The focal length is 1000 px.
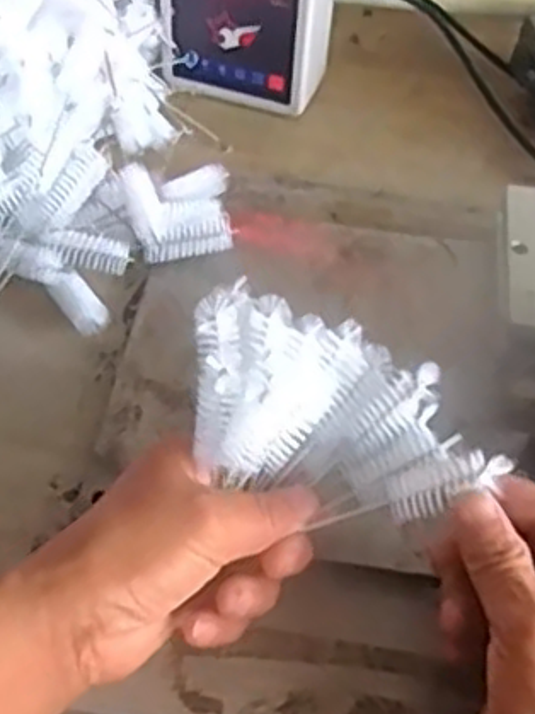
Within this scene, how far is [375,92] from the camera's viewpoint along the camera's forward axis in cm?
74.1

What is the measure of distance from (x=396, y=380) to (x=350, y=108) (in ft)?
1.061

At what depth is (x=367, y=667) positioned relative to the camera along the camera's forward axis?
458 mm

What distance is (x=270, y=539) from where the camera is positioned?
0.434m

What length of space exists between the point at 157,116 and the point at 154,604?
14.67 inches

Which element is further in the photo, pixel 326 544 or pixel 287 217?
pixel 287 217

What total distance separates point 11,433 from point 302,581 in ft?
0.565

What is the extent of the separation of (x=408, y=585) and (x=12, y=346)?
0.821 feet

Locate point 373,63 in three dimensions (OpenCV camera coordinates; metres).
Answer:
(0.083, -0.229, 0.767)

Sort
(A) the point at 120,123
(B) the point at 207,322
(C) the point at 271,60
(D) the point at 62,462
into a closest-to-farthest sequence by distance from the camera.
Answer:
(B) the point at 207,322
(D) the point at 62,462
(A) the point at 120,123
(C) the point at 271,60

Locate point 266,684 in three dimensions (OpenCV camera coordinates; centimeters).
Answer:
(-0.1, 14.2, 45.1)

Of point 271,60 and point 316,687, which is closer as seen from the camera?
point 316,687

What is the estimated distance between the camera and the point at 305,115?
2.347 ft

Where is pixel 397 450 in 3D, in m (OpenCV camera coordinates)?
(0.059, 0.042, 0.460)

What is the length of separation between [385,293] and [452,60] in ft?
0.900

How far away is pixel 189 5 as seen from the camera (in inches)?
26.26

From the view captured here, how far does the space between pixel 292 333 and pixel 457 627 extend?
0.145 metres

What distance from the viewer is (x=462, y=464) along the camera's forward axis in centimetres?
42.6

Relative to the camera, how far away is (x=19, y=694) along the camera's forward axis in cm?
39.0

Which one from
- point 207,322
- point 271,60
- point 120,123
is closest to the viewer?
point 207,322

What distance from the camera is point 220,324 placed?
0.452m

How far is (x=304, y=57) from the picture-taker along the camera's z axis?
0.678m

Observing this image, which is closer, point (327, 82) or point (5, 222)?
point (5, 222)
